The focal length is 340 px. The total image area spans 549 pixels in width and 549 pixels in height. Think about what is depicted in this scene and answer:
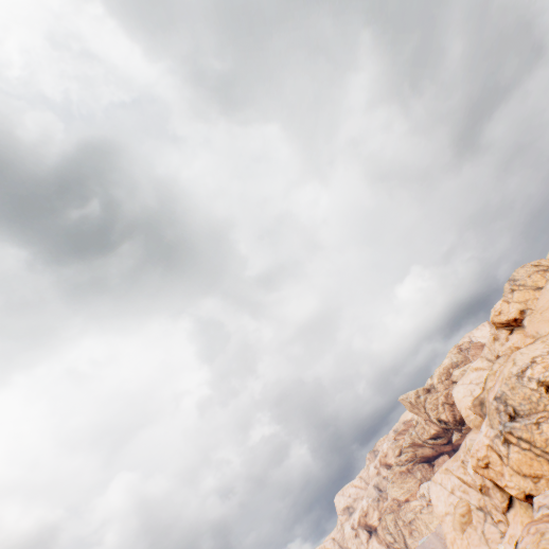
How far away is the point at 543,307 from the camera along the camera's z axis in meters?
52.7

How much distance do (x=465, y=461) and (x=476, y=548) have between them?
591 inches

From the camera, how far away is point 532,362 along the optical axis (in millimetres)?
43604

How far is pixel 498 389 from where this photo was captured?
45912 millimetres

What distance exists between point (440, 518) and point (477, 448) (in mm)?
29068

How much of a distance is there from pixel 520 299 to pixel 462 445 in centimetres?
3145

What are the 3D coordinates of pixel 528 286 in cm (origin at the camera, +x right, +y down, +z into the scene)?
(4900, 267, 6271)

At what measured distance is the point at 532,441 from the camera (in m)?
40.4

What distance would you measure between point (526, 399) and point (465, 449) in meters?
24.1

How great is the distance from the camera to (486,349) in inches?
2806

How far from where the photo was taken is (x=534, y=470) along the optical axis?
133 ft

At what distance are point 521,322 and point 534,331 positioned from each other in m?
8.86

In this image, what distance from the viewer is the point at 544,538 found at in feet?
75.5

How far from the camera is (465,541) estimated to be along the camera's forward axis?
193 feet

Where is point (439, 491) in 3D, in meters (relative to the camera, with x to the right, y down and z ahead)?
(34.76, 45.04, 65.83)

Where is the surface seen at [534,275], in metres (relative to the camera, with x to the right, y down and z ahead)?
(50.45, 0.46, 63.12)

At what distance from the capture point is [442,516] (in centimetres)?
6375

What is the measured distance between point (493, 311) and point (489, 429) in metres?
28.3
